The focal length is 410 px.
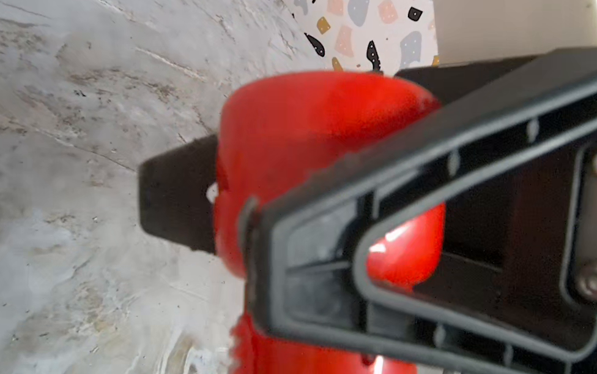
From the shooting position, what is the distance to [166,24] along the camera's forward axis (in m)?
0.402

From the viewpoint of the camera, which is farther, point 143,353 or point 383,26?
point 383,26

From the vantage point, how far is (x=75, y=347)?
230mm

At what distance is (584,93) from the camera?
0.220 feet

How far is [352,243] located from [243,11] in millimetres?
504

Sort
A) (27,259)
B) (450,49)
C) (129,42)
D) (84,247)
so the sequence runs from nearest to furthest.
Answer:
1. (450,49)
2. (27,259)
3. (84,247)
4. (129,42)

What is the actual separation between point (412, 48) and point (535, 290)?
1.879 ft

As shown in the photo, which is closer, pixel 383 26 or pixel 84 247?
pixel 84 247

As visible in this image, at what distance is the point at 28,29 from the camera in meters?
0.301

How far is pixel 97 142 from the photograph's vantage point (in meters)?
0.297

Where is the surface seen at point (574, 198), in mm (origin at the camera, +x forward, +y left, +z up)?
(77, -54, -2)

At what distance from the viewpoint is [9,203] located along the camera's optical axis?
24.2 cm

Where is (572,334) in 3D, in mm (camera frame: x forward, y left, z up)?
(77, -54, -27)

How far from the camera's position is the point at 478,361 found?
0.227 ft

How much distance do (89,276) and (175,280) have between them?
55 mm

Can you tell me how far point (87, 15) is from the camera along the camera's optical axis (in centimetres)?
34.4

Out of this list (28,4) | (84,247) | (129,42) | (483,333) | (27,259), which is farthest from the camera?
(129,42)

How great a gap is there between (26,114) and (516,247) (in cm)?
29.3

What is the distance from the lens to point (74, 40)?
0.323 metres

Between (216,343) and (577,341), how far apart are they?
250mm

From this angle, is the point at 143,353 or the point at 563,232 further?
the point at 143,353

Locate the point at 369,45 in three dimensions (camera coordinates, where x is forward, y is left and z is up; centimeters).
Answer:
(63.0, -11.1, 20.1)

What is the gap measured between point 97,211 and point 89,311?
0.061m
